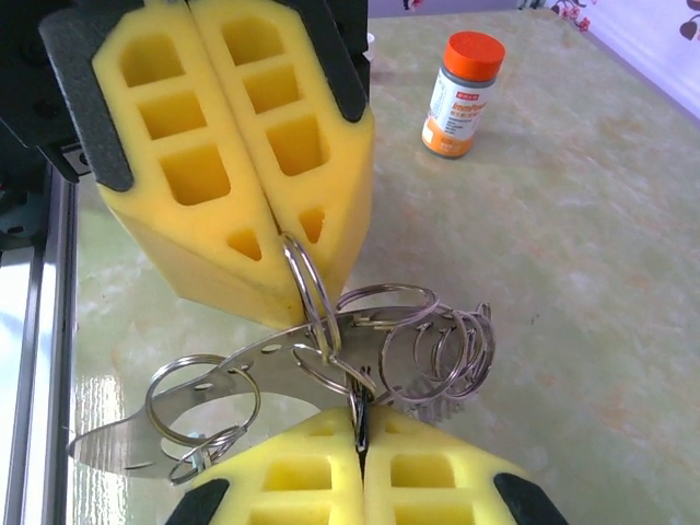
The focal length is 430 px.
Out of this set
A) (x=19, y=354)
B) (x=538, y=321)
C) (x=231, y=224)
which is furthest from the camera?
(x=538, y=321)

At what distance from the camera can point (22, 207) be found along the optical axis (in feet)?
1.13

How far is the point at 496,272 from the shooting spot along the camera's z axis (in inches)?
14.35

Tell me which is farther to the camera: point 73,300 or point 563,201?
point 563,201

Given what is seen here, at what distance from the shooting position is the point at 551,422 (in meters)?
0.29

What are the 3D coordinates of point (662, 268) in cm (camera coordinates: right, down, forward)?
(28.4, 0.5, 38.7)

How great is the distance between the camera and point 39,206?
34.7 centimetres

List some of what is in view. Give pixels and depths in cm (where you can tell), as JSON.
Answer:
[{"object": "vial", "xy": [463, 78], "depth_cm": 37.2}, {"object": "flat silver key", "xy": [279, 361]}, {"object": "keyring", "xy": [312, 289]}]

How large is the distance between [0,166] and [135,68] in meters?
0.37

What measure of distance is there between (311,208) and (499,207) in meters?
0.37

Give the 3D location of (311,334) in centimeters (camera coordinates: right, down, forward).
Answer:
(-0.9, 1.5, 8.7)

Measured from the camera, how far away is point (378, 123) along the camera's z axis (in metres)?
0.47

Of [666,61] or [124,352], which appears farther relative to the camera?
[666,61]

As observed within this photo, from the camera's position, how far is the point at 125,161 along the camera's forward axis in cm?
7.2

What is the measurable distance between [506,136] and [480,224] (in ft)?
0.49

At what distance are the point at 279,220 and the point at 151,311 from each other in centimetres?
27.7

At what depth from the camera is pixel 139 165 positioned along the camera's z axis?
72 millimetres

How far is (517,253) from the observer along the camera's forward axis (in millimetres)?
380
